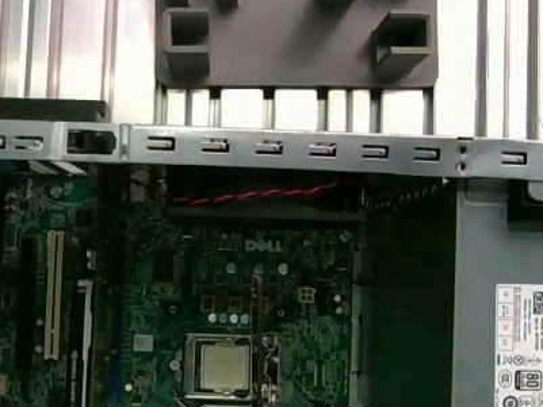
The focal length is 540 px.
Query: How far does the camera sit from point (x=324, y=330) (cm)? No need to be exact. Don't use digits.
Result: Thirty-seven centimetres
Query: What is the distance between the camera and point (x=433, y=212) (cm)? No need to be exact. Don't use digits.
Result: Twenty-seven centimetres
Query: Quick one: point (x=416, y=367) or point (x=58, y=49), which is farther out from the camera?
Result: Point (x=58, y=49)
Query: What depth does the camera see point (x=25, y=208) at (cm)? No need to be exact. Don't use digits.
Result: Thirty-six centimetres
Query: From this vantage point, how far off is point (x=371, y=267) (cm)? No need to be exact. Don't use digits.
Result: Thirty-seven centimetres
